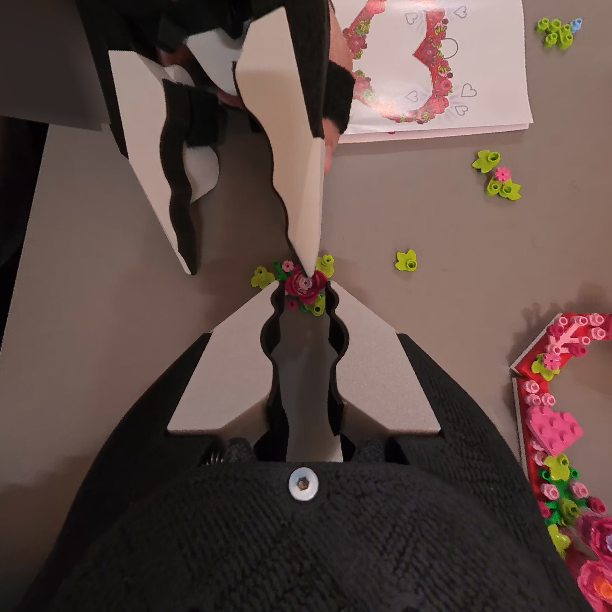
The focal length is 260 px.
[request] What's the depth of the surface at (x=12, y=401) in this frame? (in inches) Just the number.
[reply] 6.5
[request] Is the surface at (x=363, y=317) further away from the camera than the surface at (x=410, y=52)? (Y/N)
[reply] N.
[request] Estimate the camera's range to the surface at (x=135, y=290). (in inches) Just the number.
[reply] 6.8
[request] Camera distance of the surface at (x=67, y=261)? (in inches) Just the number.
[reply] 6.9
[request] Estimate the distance from the camera to the surface at (x=546, y=343). (in inches) Just the number.
[reply] 6.1
[request] Tell me the distance between the surface at (x=12, y=401) and the surface at (x=30, y=270). (in inches) Just the number.
[reply] 3.4
